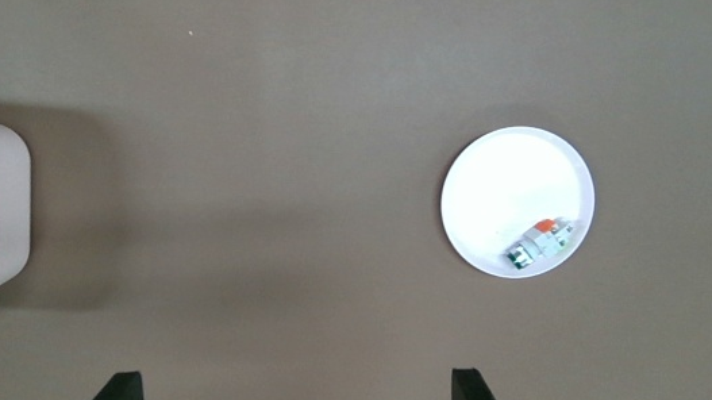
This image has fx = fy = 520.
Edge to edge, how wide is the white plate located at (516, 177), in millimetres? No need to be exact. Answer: 186 mm
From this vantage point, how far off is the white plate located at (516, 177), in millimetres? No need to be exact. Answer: 641 mm
